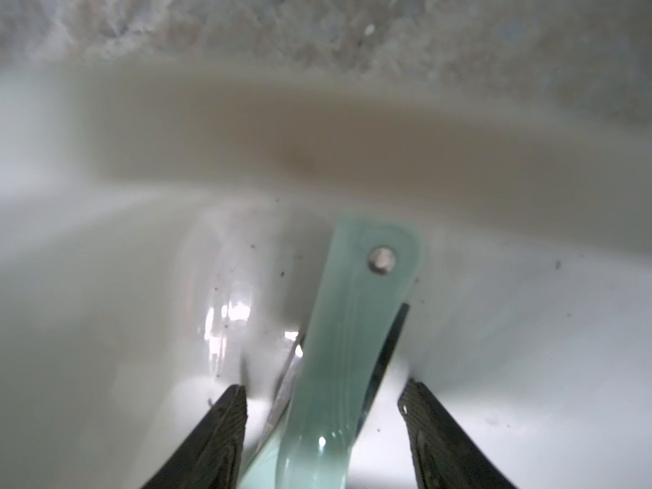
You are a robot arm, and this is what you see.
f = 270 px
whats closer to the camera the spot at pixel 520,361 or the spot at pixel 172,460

the spot at pixel 172,460

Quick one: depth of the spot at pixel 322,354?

79 millimeters

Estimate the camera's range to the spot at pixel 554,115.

73 millimeters

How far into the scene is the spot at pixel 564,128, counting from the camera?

73 millimeters

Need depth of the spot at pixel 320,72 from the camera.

68 millimeters

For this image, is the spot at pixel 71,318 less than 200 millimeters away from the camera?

yes

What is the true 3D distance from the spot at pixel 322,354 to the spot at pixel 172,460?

42 millimeters

